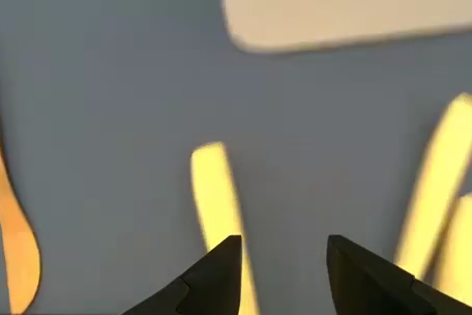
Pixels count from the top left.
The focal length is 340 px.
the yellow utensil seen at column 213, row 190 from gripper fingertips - 0.07 m
